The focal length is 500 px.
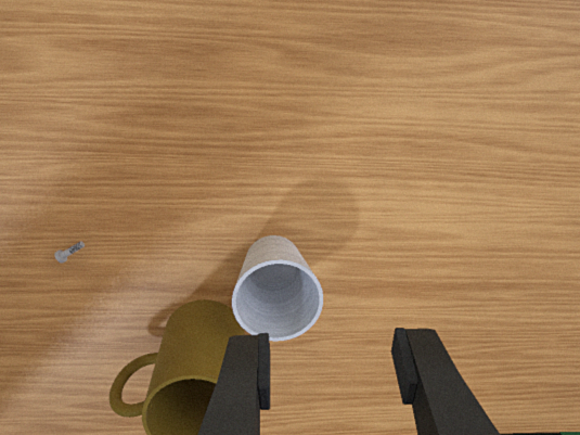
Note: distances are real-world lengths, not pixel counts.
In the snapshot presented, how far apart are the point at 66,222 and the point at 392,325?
317mm

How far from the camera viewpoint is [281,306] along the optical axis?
1.426 feet

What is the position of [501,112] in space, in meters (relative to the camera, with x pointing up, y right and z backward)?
(0.090, 0.181, -0.432)

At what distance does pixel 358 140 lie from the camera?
43.0 cm

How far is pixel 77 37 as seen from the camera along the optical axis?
38.6cm

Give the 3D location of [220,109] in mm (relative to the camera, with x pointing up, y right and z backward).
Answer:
(89, -57, -412)

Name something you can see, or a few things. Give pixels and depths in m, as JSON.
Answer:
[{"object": "bolt", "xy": [72, 250], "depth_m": 0.433}, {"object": "mug", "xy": [177, 360], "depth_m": 0.383}, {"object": "cup", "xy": [276, 291], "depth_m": 0.455}]

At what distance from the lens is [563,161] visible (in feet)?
1.48

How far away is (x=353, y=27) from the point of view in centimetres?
40.0

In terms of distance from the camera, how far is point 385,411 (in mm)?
530

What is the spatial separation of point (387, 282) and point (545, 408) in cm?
24.4

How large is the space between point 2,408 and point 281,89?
40.8cm

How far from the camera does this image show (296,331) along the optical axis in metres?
0.40

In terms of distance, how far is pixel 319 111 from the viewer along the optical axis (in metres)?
0.42
